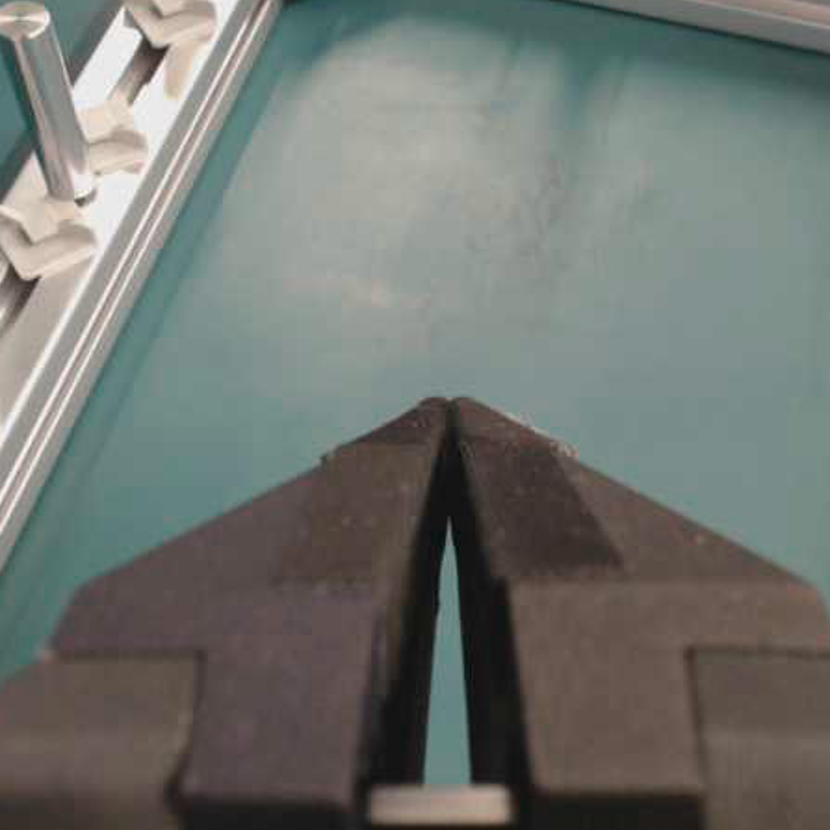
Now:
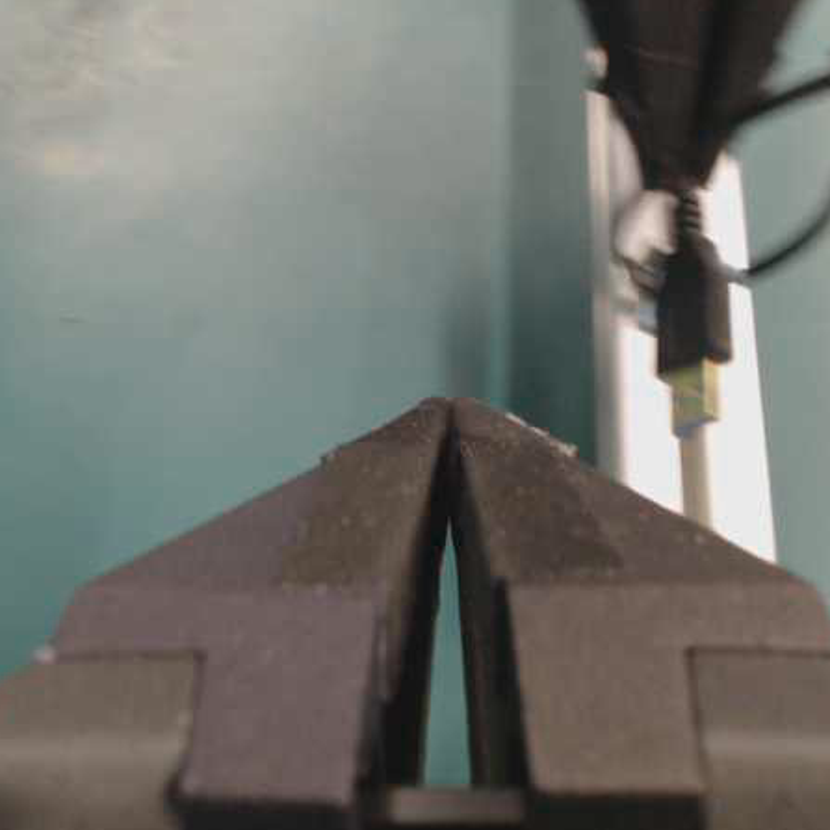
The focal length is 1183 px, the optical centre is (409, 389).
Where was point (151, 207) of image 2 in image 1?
[617, 398]
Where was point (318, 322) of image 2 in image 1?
[785, 557]
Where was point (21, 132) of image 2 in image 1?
[491, 295]
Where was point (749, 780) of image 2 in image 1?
on the gripper
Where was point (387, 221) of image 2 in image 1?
out of view
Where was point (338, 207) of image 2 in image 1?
[811, 435]
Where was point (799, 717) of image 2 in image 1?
on the gripper
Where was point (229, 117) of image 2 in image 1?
[701, 318]
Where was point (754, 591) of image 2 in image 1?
on the gripper
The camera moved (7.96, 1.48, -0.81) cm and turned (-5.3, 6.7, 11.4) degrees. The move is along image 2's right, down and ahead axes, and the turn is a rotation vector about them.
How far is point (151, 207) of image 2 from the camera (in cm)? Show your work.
Match in image 1: (617, 398)
Lens distortion: small
With the camera's turn undone = (617, 398) rotated by (5.3, -6.7, -11.4) degrees = (465, 262)
Shift in x = 465 - 151 = 314 px
Pixels from centre = 465 - 409 = 56 px
Depth = (focal length * move right - pixels from centre * move ahead) / shift = (1183 * 7.96 - 56 * (-0.81)) / 314 = (9416.68 - (-45.36)) / 314 = 9462.04 / 314 = 30.1 cm
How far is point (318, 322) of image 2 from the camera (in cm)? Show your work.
Match in image 1: (785, 557)
Lens distortion: small
With the camera's turn undone = (785, 557) rotated by (5.3, -6.7, -11.4) degrees = (650, 383)
Shift in x = 650 - 318 = 332 px
Pixels from centre = 650 - 409 = 241 px
Depth = (focal length * move right - pixels from centre * move ahead) / shift = (1183 * 7.96 - 241 * (-0.81)) / 332 = (9416.68 - (-195.21)) / 332 = 9611.89 / 332 = 29.0 cm
